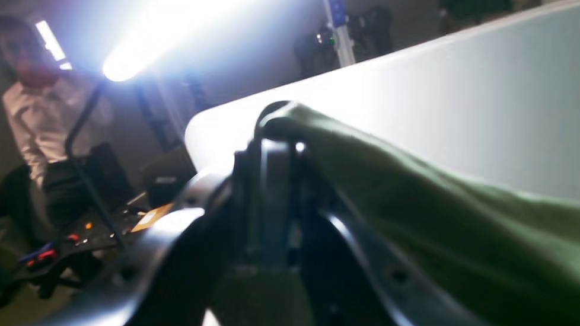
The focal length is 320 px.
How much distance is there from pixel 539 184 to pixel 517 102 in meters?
0.13

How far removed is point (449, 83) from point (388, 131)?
101 millimetres

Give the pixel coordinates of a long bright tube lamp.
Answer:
(185, 11)

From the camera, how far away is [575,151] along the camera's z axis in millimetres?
496

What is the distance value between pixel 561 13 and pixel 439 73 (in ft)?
0.52

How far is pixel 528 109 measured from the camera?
0.48 m

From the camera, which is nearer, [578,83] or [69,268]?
[578,83]

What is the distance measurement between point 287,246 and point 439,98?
44.4 cm

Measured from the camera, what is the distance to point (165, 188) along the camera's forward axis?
99.0 centimetres

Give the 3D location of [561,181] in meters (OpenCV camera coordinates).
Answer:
(0.402, 0.028, 0.509)

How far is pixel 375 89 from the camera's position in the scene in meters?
0.47

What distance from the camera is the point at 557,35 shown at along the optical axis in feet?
1.48

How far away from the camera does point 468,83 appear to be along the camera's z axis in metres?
0.47

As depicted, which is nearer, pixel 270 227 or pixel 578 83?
pixel 270 227

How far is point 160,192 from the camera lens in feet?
3.26

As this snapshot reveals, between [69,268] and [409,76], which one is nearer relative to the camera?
[409,76]

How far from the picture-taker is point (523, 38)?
0.45m

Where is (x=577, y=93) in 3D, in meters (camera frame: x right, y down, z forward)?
(0.391, -0.094, 0.472)
